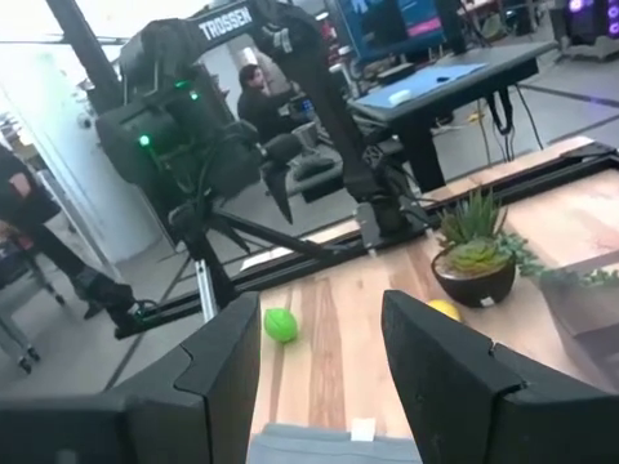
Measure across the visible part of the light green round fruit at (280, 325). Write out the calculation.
Real span ≈ 5.1 cm
Edge pixels: (280, 308), (280, 342)
Span in the image = 342 - 308 = 34 px
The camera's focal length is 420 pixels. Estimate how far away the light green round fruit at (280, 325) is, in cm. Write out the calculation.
Distance = focal length · real span / span in the image = 420 · 5.1 / 34 = 63.0 cm
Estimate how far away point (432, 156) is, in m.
1.11
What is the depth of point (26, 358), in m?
3.26
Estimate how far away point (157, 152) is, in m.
0.45
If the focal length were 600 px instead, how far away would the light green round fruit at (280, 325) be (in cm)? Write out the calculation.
Distance = focal length · real span / span in the image = 600 · 5.1 / 34 = 90.0 cm
